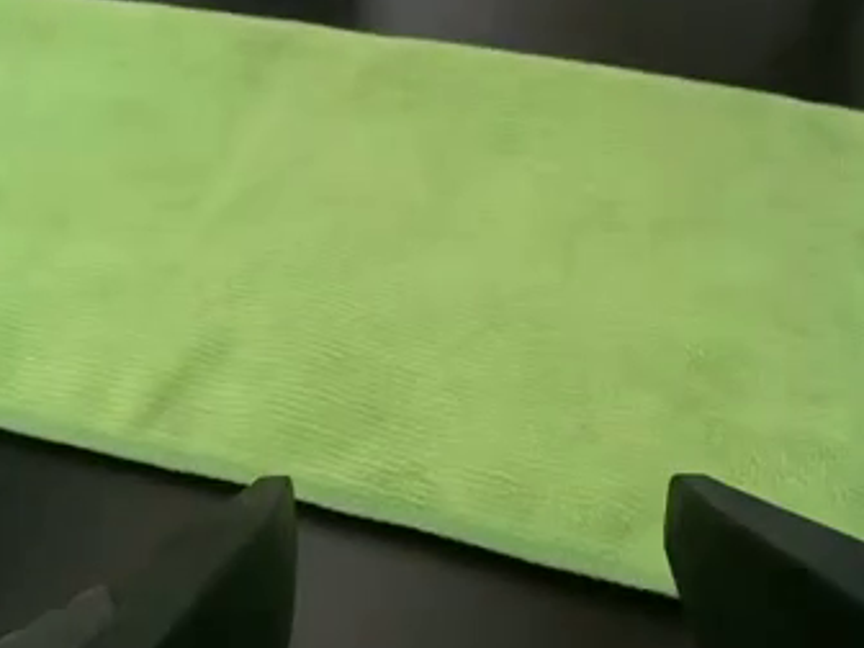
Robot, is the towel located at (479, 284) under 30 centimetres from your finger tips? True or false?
True.
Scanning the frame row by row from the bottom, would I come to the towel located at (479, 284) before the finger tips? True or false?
False.
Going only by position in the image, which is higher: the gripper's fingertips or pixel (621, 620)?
The gripper's fingertips.
